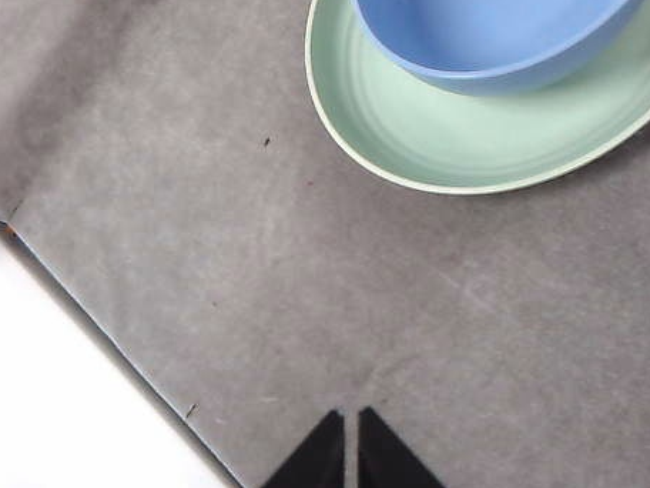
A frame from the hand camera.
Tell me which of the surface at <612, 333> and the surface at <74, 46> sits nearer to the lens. surface at <612, 333>
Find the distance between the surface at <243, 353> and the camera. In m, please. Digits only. 0.345
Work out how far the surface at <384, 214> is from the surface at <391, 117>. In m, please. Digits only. 0.051
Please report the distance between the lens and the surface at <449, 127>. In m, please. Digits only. 0.319
